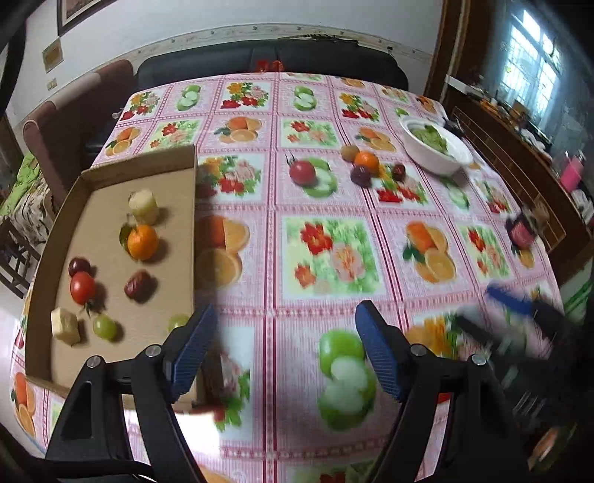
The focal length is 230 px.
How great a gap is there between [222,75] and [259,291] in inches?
19.64

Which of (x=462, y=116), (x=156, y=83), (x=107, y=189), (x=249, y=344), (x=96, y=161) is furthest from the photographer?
(x=156, y=83)

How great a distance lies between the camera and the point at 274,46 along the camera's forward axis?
1019 mm

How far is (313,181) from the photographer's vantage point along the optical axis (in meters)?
0.29

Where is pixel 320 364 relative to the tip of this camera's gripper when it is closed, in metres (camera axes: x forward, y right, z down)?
(0.032, 0.028, 0.061)

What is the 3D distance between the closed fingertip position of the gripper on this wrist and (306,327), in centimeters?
6.5

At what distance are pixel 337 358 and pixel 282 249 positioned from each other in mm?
115

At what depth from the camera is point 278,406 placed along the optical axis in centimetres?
14.1

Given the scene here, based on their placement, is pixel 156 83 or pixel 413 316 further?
pixel 156 83

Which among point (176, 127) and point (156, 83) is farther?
point (156, 83)

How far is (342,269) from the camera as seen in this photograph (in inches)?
8.51

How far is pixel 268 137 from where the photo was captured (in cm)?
34.5

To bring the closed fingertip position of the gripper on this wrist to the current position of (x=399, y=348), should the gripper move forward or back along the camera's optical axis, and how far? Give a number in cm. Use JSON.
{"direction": "back", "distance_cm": 5.7}

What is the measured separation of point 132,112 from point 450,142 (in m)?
0.67

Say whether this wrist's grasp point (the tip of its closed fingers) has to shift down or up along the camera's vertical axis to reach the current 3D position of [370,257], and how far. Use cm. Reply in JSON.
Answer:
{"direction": "up", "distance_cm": 2.0}

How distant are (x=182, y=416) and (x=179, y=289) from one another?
0.11 meters

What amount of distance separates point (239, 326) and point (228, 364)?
0.03 metres

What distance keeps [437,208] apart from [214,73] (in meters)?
1.43

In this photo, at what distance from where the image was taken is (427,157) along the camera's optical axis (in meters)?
0.29

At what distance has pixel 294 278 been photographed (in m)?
0.21

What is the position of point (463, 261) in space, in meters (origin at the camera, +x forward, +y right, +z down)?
(0.224, 0.224, 0.023)

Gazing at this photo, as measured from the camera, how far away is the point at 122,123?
35.7 cm

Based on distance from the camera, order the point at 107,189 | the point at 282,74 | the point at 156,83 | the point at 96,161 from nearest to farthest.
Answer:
the point at 107,189, the point at 96,161, the point at 282,74, the point at 156,83

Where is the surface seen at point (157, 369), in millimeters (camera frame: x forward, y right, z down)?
(62, -45, 44)

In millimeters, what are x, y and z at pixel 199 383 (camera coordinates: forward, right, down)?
(128, -59, 96)

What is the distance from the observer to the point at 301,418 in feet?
0.44

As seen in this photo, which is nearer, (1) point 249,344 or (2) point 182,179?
(1) point 249,344
